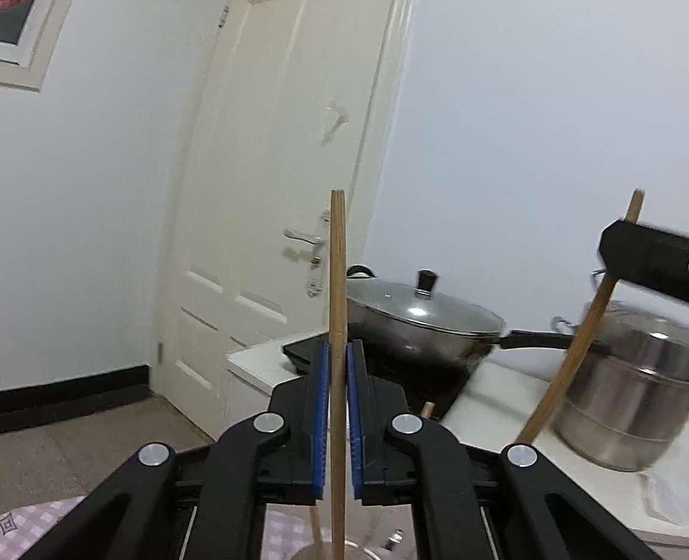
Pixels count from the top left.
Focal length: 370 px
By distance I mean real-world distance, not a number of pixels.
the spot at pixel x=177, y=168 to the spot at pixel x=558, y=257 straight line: 1.457m
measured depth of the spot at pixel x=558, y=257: 0.749m
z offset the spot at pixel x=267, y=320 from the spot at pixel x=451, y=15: 0.389m
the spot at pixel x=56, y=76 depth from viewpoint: 0.888m
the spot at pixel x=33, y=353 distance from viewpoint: 1.098m
